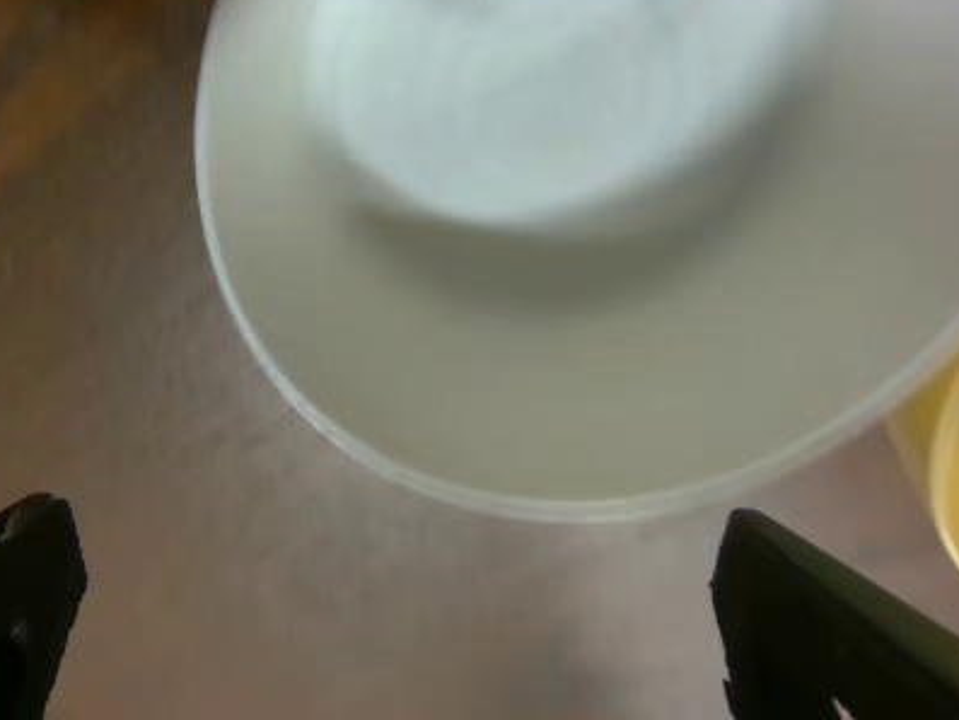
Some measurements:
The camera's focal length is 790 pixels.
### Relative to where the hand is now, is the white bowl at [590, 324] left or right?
Right

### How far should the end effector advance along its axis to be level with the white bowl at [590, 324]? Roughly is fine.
7 cm

